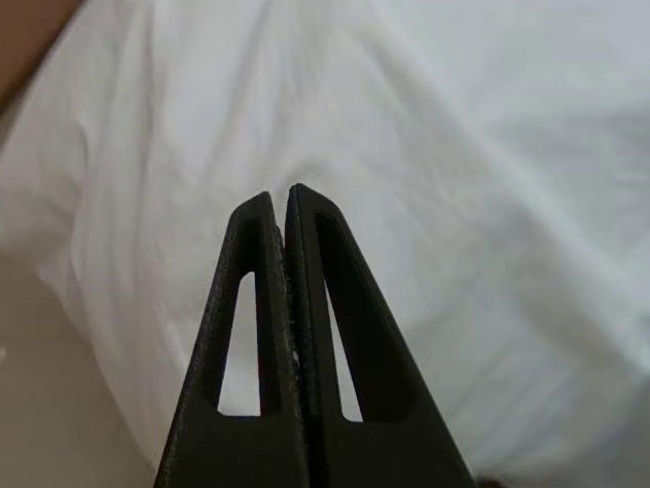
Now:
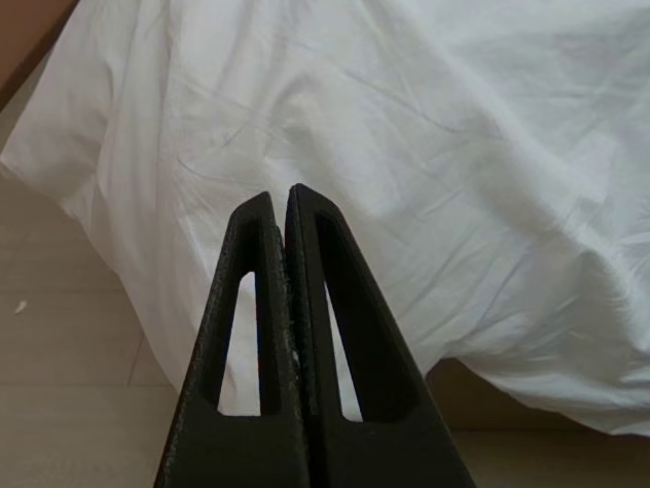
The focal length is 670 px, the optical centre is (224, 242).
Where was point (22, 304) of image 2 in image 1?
[2, 355]
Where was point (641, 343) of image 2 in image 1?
out of view
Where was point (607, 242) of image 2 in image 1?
out of view
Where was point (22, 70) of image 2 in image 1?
[11, 95]
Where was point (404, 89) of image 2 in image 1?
[430, 179]
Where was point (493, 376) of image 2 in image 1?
out of view
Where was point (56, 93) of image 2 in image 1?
[25, 156]
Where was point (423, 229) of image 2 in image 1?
[450, 343]
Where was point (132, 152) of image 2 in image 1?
[108, 235]
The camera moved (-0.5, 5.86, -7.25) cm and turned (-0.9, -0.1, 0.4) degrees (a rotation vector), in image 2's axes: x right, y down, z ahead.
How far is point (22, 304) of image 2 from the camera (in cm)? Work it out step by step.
Match in image 1: (2, 355)
Lens distortion: small
Corrected for the turn = (2, 355) rotated by (0.9, 0.1, -0.4) degrees = (5, 346)
Parallax in y = 346 - 304 = 42 px
Pixels from centre = 346 - 242 = 104 px
Depth = (focal length * move down - pixels from centre * move ahead) / parallax = (670 * 5.86 - 104 * (-7.25)) / 42 = (3926.2 - (-754)) / 42 = 4680.2 / 42 = 111.4 cm
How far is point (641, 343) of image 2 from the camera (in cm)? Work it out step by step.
Match in image 1: out of view, so can't triangulate
Estimated depth ≈ 45.4 cm
